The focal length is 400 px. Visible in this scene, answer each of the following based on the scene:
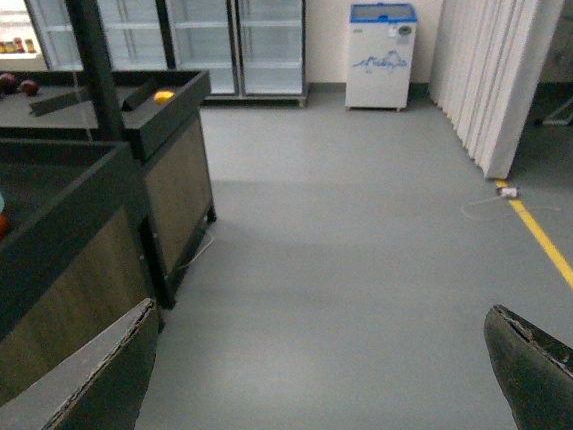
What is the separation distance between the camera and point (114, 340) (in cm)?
8.0

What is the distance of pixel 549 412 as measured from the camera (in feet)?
0.252

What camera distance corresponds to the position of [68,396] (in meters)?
0.066

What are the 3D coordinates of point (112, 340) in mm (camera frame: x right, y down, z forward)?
(-35, 26, 80)

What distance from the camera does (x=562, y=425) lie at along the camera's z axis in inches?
2.90

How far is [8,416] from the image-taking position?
0.062 meters

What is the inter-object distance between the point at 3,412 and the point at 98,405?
1.5 centimetres

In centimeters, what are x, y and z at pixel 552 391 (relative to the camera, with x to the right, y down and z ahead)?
(5.2, 3.5, 7.6)

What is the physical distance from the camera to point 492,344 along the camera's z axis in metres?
0.096

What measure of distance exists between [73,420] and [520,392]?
89 millimetres

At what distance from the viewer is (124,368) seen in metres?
0.081

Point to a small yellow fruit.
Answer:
(165, 96)

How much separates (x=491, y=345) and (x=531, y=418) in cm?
1.8

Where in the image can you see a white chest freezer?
[380, 57]

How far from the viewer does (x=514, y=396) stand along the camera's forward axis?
8.6cm
